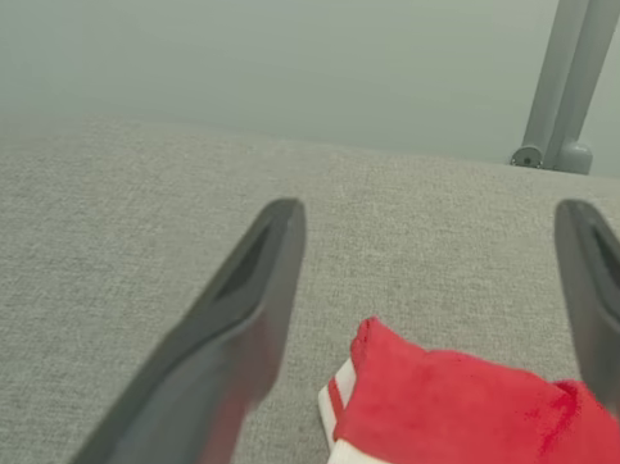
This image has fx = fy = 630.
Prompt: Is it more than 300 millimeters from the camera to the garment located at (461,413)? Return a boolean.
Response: false

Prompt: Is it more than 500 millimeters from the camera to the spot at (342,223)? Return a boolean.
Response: false

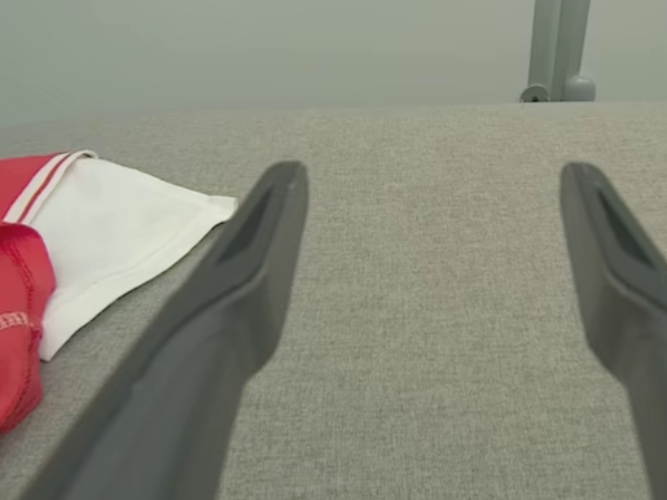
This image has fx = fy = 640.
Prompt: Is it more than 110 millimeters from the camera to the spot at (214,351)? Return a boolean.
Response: false

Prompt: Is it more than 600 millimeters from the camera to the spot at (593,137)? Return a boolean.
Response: false

